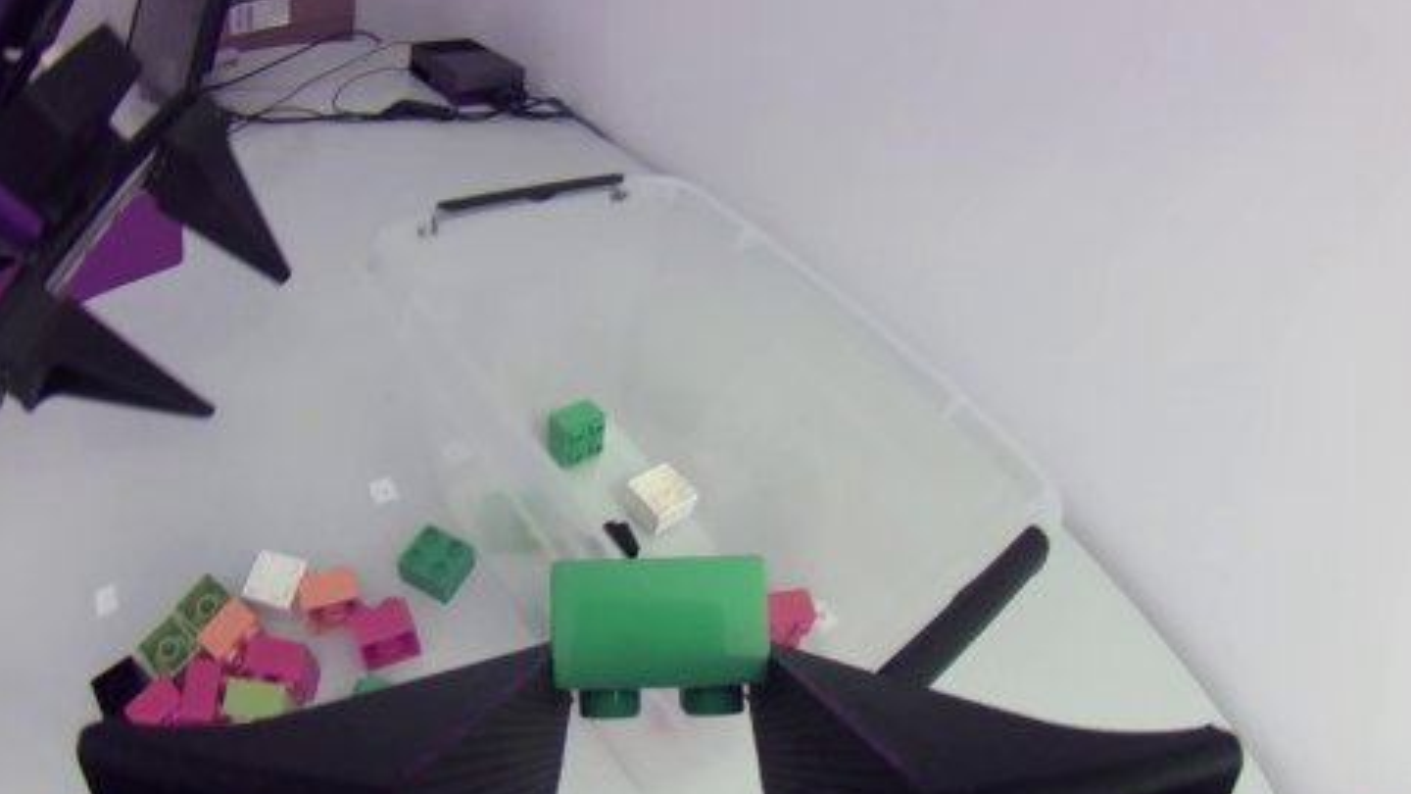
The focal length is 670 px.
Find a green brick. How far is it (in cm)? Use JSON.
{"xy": [656, 616], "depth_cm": 9.6}
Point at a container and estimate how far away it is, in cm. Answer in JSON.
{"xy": [889, 383], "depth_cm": 29.4}
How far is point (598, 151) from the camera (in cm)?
80.1
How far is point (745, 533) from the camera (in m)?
0.398
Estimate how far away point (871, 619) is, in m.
0.336
